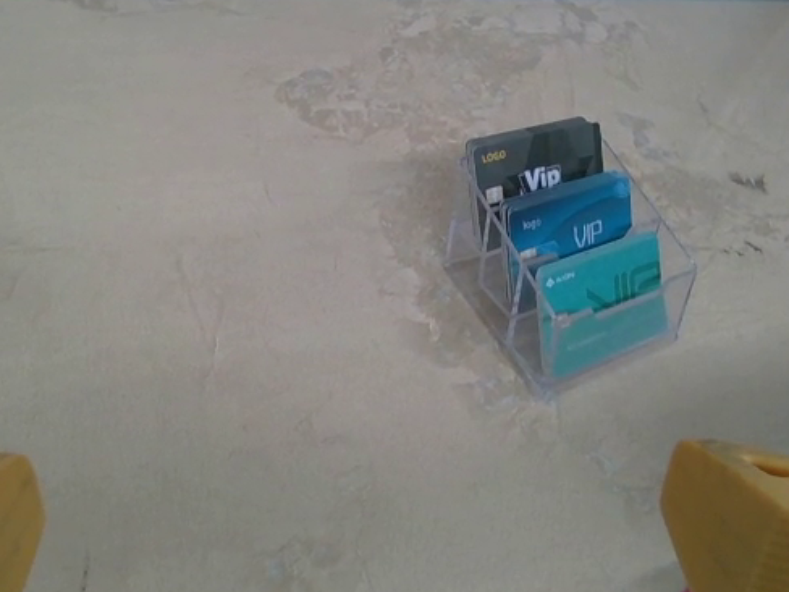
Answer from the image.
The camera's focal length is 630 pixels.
If the camera wanted to lean toward the blue credit card at (592, 288), which way would it lean, left or right?

Right

With the picture turned half a revolution, where would the gripper lie relative to the blue credit card at (592, 288), right or left?

Right

